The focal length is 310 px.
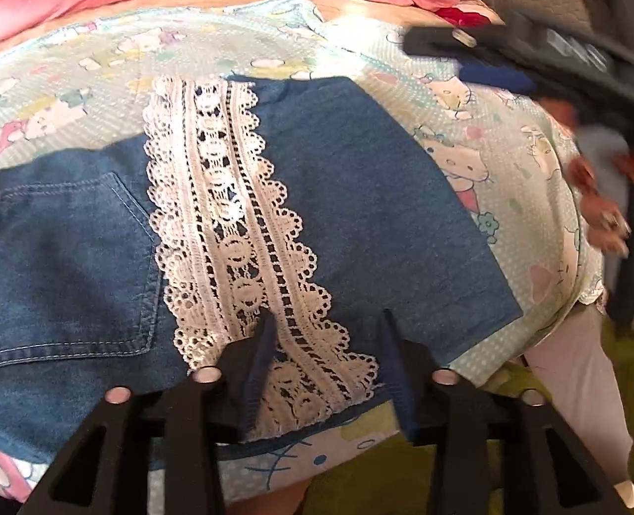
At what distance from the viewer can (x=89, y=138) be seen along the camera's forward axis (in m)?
0.165

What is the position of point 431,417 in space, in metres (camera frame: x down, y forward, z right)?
(0.041, 0.066, 0.029)

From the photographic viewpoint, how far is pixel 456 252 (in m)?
0.163

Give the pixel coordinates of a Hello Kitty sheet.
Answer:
[77,79]

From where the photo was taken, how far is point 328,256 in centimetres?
14.6

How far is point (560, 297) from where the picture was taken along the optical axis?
0.680 ft

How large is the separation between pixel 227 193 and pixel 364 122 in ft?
0.395

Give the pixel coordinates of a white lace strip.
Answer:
[226, 227]

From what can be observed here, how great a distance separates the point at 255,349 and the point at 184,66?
275mm

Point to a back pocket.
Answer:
(57, 272)

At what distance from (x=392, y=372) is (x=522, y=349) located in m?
0.166

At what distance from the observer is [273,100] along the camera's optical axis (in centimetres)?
19.3

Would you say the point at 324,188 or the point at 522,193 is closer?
the point at 324,188

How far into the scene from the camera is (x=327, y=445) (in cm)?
12.5

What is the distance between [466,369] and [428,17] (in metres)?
1.045

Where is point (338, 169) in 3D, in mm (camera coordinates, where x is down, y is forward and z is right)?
(-52, 176, 12)

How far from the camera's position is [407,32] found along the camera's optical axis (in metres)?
0.115

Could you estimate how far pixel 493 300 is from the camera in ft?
0.481

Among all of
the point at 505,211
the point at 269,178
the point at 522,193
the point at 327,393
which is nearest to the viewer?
the point at 327,393

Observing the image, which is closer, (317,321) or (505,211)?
(317,321)
